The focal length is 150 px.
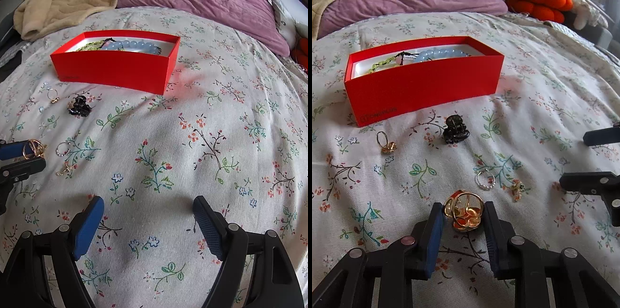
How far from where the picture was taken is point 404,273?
0.183 feet

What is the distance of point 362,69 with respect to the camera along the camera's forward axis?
0.17m

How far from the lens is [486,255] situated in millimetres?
103

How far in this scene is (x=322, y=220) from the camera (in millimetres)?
96

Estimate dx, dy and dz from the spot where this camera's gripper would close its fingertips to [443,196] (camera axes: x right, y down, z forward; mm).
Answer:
(-17, -6, 2)

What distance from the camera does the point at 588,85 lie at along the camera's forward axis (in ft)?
0.93

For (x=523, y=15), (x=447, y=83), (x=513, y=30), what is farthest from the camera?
(x=523, y=15)

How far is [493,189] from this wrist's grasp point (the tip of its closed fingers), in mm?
26

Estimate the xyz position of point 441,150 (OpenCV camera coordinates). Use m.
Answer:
(-0.022, -0.004, 0.157)

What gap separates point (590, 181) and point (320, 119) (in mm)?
283

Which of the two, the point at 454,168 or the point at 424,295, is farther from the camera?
the point at 454,168

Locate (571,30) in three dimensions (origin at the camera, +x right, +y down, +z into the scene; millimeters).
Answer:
(455, -537, 508)

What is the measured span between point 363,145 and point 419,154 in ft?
0.19

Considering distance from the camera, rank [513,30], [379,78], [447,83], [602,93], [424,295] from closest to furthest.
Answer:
[424,295]
[379,78]
[447,83]
[602,93]
[513,30]

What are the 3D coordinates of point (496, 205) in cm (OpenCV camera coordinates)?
(2.4, 4.0, 12.9)

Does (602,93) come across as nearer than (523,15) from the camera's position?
Yes

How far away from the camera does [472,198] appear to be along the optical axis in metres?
0.12

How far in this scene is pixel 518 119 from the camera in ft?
0.62

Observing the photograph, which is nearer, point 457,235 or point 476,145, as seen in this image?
point 457,235

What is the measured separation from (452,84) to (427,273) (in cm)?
17.8

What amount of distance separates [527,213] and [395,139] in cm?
13.4

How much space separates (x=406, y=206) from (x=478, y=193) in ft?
0.18

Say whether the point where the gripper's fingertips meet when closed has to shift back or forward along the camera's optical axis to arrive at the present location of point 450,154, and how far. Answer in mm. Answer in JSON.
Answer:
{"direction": "forward", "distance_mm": 26}

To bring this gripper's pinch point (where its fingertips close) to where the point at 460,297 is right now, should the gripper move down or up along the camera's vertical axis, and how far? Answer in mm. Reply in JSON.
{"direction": "down", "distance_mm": 52}

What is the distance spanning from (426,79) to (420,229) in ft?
0.46

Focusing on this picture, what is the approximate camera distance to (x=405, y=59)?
18.5cm

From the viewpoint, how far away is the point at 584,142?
0.595 feet
